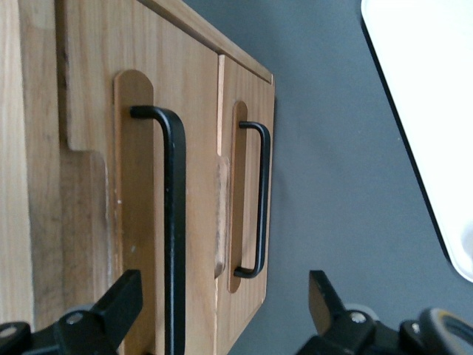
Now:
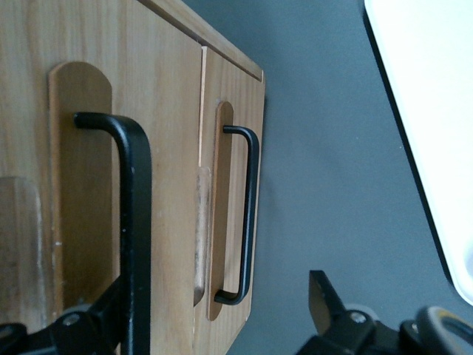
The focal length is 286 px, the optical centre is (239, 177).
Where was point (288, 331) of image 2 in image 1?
[301, 313]
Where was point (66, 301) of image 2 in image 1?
[124, 246]
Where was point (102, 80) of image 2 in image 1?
[147, 83]
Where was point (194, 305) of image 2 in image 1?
[216, 277]
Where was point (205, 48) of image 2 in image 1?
[222, 56]
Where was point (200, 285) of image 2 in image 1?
[221, 261]
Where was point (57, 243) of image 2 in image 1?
[118, 201]
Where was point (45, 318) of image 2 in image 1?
[110, 258]
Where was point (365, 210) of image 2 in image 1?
[368, 197]
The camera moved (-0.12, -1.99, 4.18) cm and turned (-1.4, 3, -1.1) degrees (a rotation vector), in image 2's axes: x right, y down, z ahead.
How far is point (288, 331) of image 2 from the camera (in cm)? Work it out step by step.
Same point in image 1: (301, 313)
Lens distortion: small
With the camera's turn undone = (301, 313) rotated by (1.4, -3, 1.1) degrees = (282, 304)
Parallax in y = 304 - 331 = -27 px
Pixels from centre = 304 - 177 = 127 px
Depth = (focal length * move down - pixels from centre * move ahead) / parallax = (286 * (-1.99) - 127 * 4.18) / (-27) = (-569.14 - 530.86) / (-27) = -1100 / (-27) = 40.7 cm
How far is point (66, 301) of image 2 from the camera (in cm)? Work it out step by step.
Same point in image 1: (124, 246)
Lens distortion: small
With the camera's turn undone = (124, 246) rotated by (1.4, -3, 1.1) degrees = (106, 238)
Parallax in y = 238 - 301 = -63 px
Pixels from centre = 238 - 177 = 61 px
Depth = (focal length * move down - pixels from centre * move ahead) / parallax = (286 * (-1.99) - 61 * 4.18) / (-63) = (-569.14 - 254.98) / (-63) = -824.12 / (-63) = 13.1 cm
